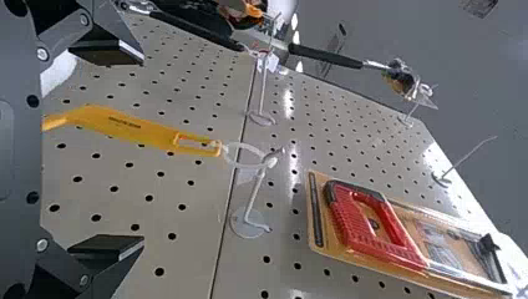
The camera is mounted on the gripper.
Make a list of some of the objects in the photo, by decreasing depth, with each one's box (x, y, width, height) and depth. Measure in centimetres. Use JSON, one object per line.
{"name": "white hook stand", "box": [397, 103, 23, 25], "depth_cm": 58.6}
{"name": "black handled tool", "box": [289, 44, 128, 51], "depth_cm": 48.7}
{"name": "white hook stand", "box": [431, 136, 67, 52], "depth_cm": 44.3}
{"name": "white hook stand", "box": [248, 14, 33, 113], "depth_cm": 38.3}
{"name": "white hook stand", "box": [224, 142, 61, 96], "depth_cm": 24.7}
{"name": "yellow plastic tool", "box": [42, 105, 180, 52], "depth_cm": 17.3}

